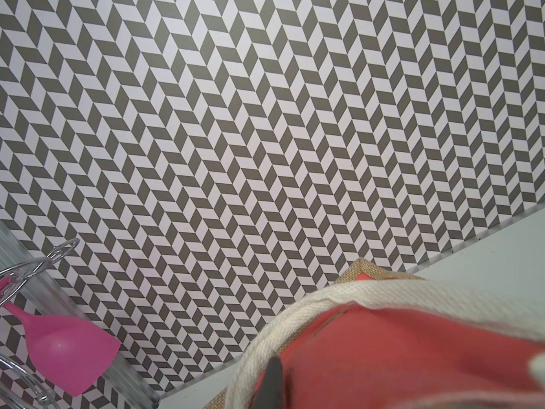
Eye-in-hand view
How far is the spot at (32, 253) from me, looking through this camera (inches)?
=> 17.2 inches.
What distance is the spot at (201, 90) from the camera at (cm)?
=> 39.9 centimetres.
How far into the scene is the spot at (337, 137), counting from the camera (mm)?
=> 434 millimetres.
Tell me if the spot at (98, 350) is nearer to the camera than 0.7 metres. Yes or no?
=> Yes.
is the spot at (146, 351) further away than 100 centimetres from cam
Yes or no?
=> No.
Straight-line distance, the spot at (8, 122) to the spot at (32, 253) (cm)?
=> 19.5 centimetres.
